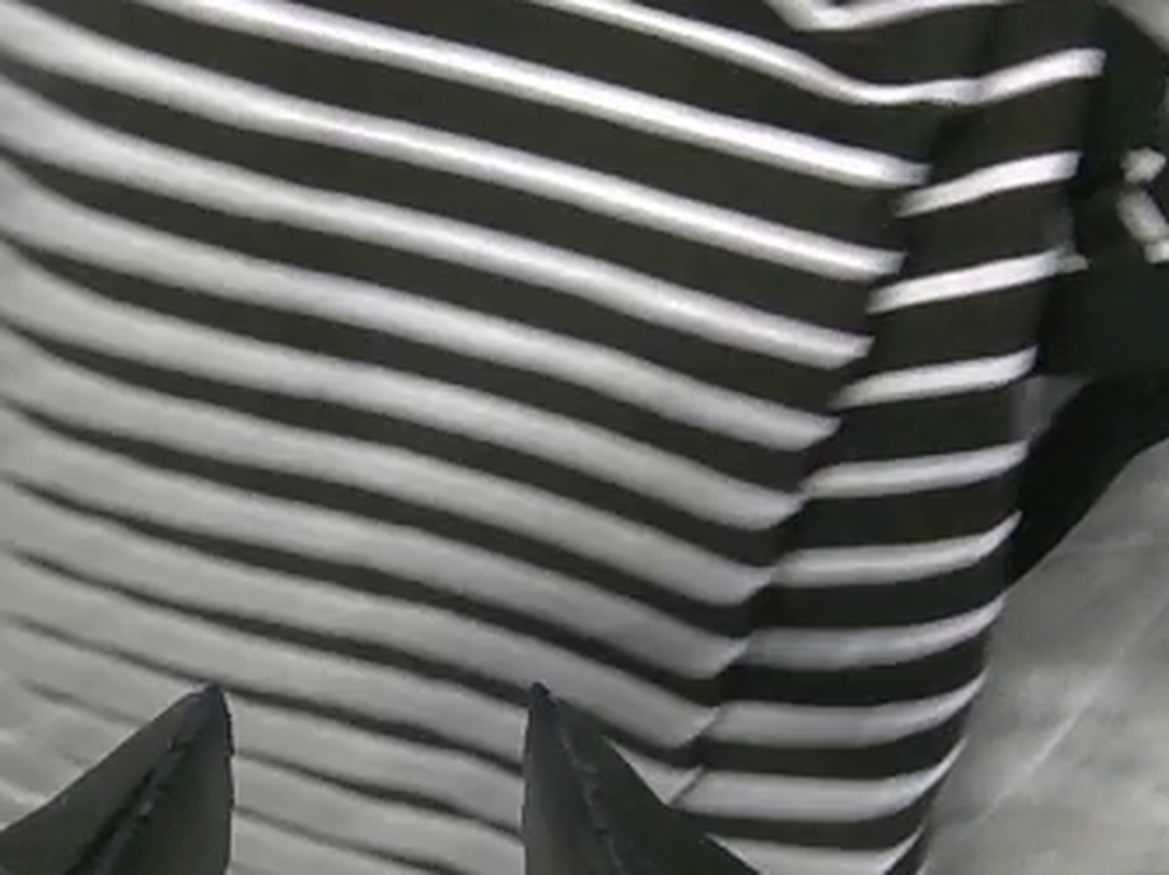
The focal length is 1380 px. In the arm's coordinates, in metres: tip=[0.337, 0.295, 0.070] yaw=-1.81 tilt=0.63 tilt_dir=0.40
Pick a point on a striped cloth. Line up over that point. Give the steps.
Striped cloth: pixel (379, 232)
Where the gripper would land: (541, 555)
Offset right in the picture ≈ -0.023 m
Offset up in the picture ≈ 0.044 m
Picture right, in the arm's axes = (cos(yaw), sin(yaw)) = (cos(-1.81), sin(-1.81)) = (-0.237, -0.972)
Picture up, in the arm's axes = (-sin(yaw), cos(yaw)) = (0.972, -0.237)
Move = offset right * picture right + offset up * picture up = -0.023 * (-0.237, -0.972) + 0.044 * (0.972, -0.237) = (0.048, 0.012) m
Goal = tip + move = (0.337, 0.295) + (0.048, 0.012) = (0.385, 0.307) m
Distance to move = sqrt(0.048^2 + 0.012^2) = 0.049 m
Lined up before moving (within 0.02 m)? 0.049 >= 0.02, so no
